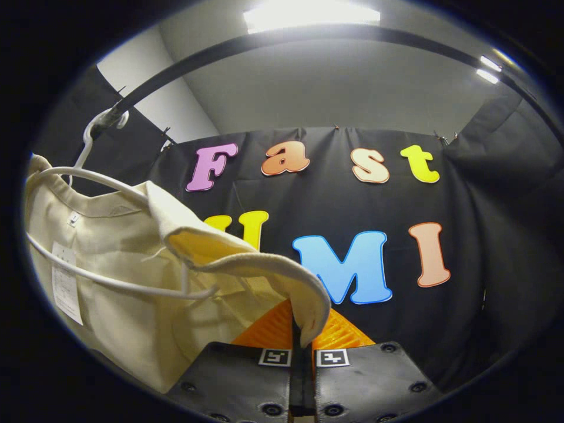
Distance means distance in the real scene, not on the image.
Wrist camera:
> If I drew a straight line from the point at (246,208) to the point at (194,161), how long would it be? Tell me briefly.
Somewhere around 0.502 m.
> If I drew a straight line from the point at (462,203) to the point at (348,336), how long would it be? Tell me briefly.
Somewhere around 0.871 m.
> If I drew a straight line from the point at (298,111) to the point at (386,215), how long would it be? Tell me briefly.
Somewhere around 2.031 m.
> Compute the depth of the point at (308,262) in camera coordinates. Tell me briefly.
Roughly 0.593 m.
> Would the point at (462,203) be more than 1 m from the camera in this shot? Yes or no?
no
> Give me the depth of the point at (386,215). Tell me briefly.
0.620 m.
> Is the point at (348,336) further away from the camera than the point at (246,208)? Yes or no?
no
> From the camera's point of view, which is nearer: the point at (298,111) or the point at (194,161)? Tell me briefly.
It's the point at (194,161).
